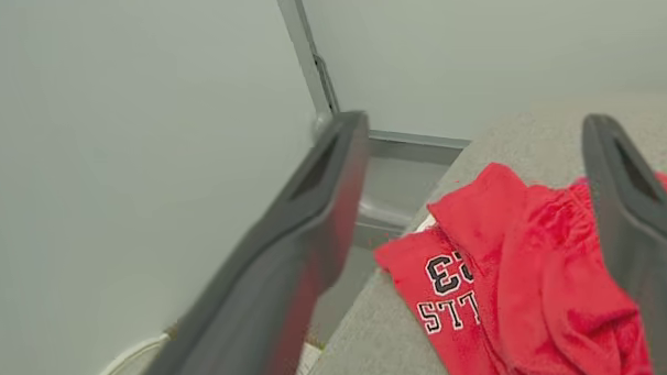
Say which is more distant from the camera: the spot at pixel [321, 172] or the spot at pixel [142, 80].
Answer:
the spot at pixel [142, 80]
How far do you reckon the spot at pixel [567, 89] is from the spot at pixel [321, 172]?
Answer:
about 30.9 in
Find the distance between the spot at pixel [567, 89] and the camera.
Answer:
about 30.5 in
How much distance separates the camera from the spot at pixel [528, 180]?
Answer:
about 15.3 in
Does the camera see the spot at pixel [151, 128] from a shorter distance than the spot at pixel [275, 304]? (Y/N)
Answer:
N
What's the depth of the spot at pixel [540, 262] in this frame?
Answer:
about 10.7 in
